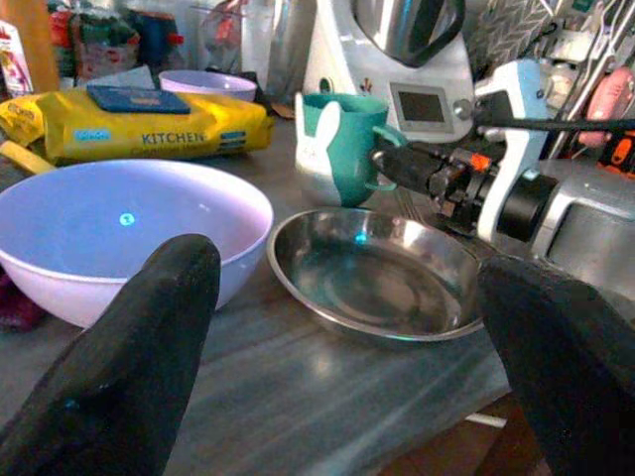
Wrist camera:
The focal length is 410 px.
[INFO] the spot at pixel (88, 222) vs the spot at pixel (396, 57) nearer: spot at pixel (88, 222)
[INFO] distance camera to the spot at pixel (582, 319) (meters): 0.068
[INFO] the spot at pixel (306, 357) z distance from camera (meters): 0.228
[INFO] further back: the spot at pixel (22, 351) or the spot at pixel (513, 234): spot at pixel (513, 234)
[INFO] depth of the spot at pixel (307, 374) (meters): 0.218
